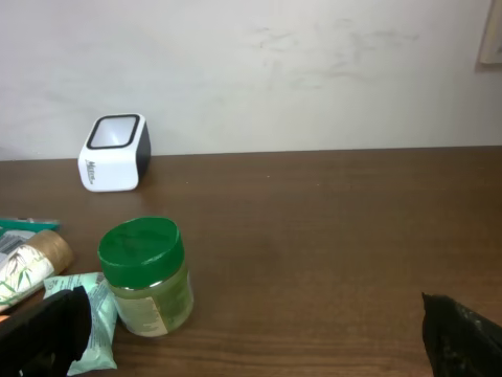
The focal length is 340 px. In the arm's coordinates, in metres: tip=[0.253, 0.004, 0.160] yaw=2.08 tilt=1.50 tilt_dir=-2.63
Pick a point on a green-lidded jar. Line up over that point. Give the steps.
Green-lidded jar: pixel (141, 250)
Spot straight below the gripper: below the picture
Error right in the picture ≈ -0.091 m
Error up in the picture ≈ 0.144 m
Picture right, in the arm's axes = (cos(yaw), sin(yaw)) = (cos(2.08), sin(2.08)) = (-0.487, 0.873)
Picture up, in the arm's axes = (-sin(yaw), cos(yaw)) = (-0.873, -0.487)
Move = error right × picture right + error up × picture up = -0.091 × (-0.487, 0.873) + 0.144 × (-0.873, -0.487) = (-0.081, -0.150) m
Goal = tip + move = (0.253, 0.004) + (-0.081, -0.150) = (0.172, -0.146) m
Distance to move = √((-0.081)² + (-0.150)²) = 0.170 m
Lined up to begin with (within 0.02 m)? 0.170 ≥ 0.02, so no
